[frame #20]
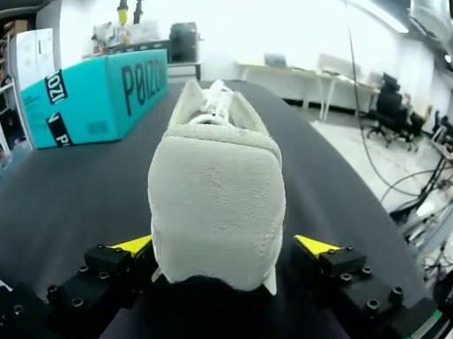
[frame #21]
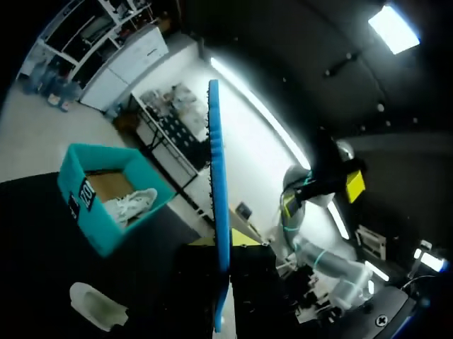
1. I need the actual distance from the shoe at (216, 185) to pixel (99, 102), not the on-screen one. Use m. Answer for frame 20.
about 0.307 m
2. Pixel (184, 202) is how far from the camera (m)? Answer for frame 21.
about 3.024 m
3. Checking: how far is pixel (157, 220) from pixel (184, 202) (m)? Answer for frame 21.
about 2.489 m
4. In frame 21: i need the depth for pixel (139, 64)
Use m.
about 1.914 m
